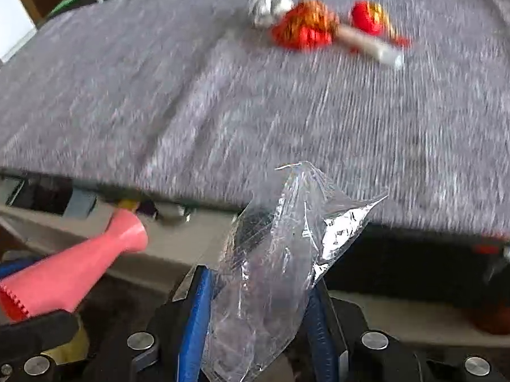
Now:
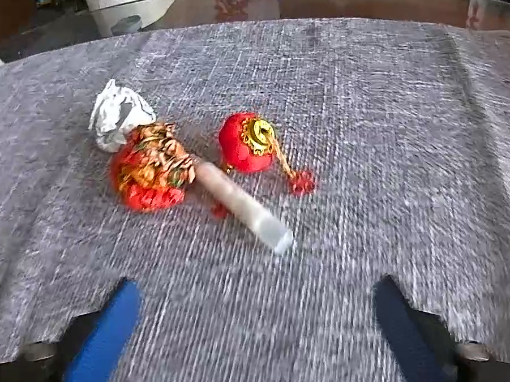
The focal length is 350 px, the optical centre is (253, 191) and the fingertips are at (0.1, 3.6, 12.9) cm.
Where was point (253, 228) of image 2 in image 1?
[377, 57]
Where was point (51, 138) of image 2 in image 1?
[201, 26]
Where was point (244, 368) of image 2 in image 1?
[386, 117]
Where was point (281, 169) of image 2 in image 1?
[390, 33]
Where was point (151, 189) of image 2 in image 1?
[316, 29]
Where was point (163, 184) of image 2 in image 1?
[323, 27]
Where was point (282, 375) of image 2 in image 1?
[411, 120]
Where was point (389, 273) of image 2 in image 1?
[462, 82]
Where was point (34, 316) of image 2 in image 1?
[213, 109]
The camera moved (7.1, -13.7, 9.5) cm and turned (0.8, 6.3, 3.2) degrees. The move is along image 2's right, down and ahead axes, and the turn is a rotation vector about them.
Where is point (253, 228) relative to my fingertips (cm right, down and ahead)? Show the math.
Same point in image 1: (377, 57)
Lens distortion: too large to triangulate
Depth ≈ 18.4 cm
Right of the camera = (x - centre x) · depth / focal length = (253 - 253) · 18.4 / 350 = 0.0 cm
Down from the camera = (y - centre y) · depth / focal length = (228 - 191) · 18.4 / 350 = 1.9 cm
Offset = (right, down, depth) - fingertips = (0.0, 1.9, 18.4) - (0.1, 3.6, 12.9) = (-0.1, -1.7, 5.5) cm
Between the fingers? no
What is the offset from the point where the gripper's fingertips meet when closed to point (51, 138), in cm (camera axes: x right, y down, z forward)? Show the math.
Same point in image 1: (201, 26)
Lens distortion: too large to triangulate
Depth ≈ 27.3 cm
Right of the camera ≈ -18.1 cm
Down from the camera ≈ -4.7 cm
Offset = (right, down, depth) - fingertips = (-18.1, -4.7, 27.3) - (0.1, 3.6, 12.9) = (-18.2, -8.3, 14.4) cm
Between the fingers? no
